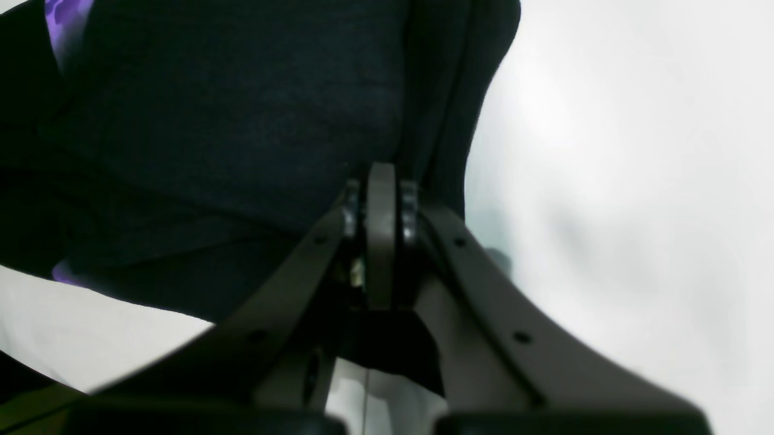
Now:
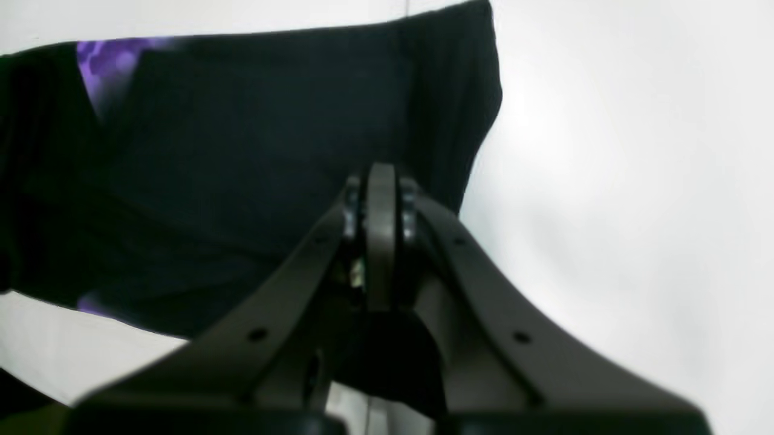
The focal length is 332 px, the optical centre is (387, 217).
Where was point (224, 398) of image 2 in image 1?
on the gripper
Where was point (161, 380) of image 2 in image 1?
on the gripper
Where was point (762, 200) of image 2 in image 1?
out of view
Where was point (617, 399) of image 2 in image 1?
on the gripper
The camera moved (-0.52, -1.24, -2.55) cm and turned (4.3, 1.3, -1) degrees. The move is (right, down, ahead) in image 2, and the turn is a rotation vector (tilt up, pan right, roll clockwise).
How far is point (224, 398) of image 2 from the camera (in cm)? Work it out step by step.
Same point in image 1: it moves with the camera, so can't triangulate
Depth by eye ≈ 4.5 cm
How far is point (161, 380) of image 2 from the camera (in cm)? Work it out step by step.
Same point in image 1: it moves with the camera, so can't triangulate
Depth by eye ≈ 4.8 cm
